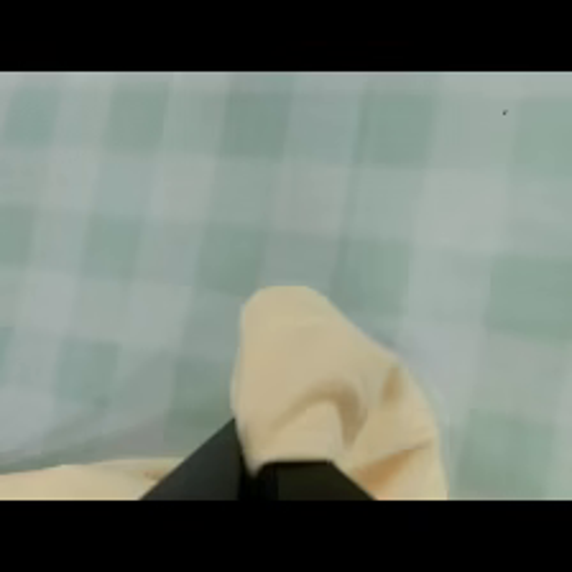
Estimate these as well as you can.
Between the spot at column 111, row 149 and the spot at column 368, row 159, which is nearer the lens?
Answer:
The spot at column 368, row 159 and the spot at column 111, row 149 differ in depth, and the closer of them is the spot at column 368, row 159.
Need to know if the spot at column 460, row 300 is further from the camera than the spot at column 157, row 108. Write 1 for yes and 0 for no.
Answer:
0
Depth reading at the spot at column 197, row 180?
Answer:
The estimated depth of the spot at column 197, row 180 from the camera is 34.1 cm.
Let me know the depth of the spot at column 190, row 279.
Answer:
From the viewpoint of this photo, the spot at column 190, row 279 is 33.7 cm away.
